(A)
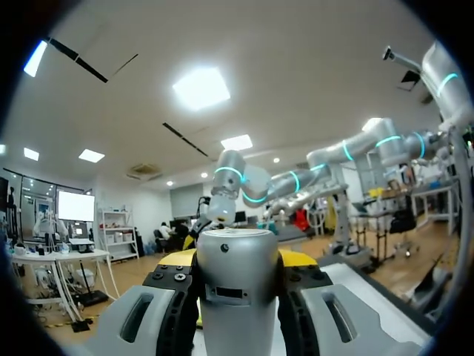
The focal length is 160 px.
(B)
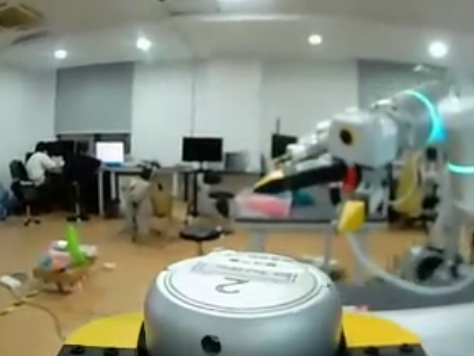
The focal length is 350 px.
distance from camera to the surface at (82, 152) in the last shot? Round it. Maybe 16 ft.
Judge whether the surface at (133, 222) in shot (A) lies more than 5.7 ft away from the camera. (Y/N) Y.
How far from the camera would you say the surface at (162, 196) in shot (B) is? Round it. Its depth is about 12 ft.
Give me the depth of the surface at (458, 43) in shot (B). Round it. Looks like 12 ft.
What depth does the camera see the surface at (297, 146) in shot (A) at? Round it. That's 13 ft.
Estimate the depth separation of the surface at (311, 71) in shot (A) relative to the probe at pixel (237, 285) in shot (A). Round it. Just about 5 ft.
